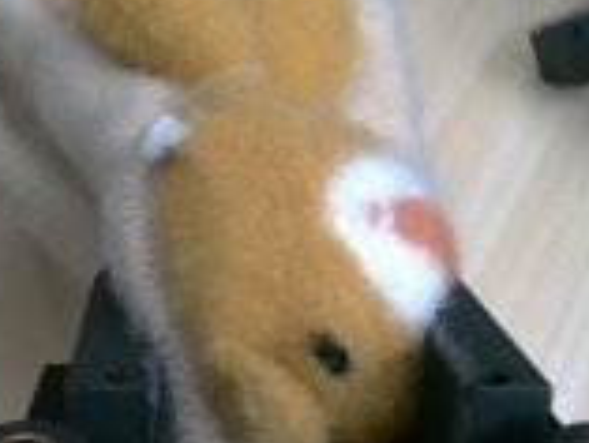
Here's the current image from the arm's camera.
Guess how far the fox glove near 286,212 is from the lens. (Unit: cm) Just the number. 8.4
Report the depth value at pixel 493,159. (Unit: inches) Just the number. 9.1
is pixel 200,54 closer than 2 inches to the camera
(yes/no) no
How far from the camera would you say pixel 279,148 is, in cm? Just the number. 8.8
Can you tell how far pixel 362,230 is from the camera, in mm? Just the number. 85
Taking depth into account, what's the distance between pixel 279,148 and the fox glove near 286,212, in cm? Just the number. 0.8
